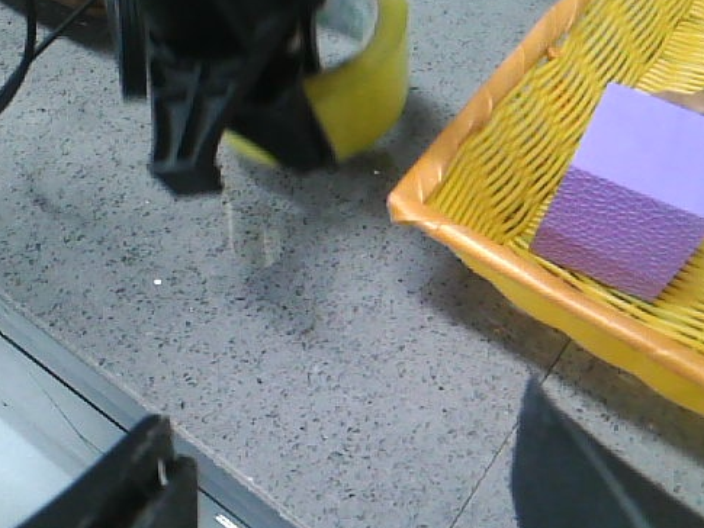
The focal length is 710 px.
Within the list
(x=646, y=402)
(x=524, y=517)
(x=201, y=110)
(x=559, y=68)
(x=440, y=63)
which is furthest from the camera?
(x=440, y=63)

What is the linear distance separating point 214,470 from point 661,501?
0.831 ft

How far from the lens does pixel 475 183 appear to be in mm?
321

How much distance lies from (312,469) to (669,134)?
206mm

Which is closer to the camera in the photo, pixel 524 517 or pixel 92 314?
pixel 524 517

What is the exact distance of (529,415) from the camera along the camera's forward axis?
10.9 cm

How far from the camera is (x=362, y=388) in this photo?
0.318 meters

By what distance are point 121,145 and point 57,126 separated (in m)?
0.042

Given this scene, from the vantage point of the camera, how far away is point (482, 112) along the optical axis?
1.052ft

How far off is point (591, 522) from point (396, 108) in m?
0.297

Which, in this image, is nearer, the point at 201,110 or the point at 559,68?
the point at 201,110

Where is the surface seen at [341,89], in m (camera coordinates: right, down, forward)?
(-0.005, -0.079, 0.323)

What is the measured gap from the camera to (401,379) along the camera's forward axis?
1.053 feet

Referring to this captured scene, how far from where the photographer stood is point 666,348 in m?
0.248

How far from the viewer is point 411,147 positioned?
0.404 metres

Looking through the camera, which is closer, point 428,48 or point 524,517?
point 524,517

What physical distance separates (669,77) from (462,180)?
7.68 inches

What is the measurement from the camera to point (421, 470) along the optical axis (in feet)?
0.974

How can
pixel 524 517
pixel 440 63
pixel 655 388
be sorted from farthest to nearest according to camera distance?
pixel 440 63 → pixel 655 388 → pixel 524 517

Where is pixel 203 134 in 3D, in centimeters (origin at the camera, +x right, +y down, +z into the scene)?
(-5.2, -4.6, 25.0)

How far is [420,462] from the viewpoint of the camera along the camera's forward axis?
0.299 meters

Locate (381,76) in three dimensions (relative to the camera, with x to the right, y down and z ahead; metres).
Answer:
(0.013, -0.087, 0.331)

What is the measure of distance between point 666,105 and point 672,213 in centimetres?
5.9
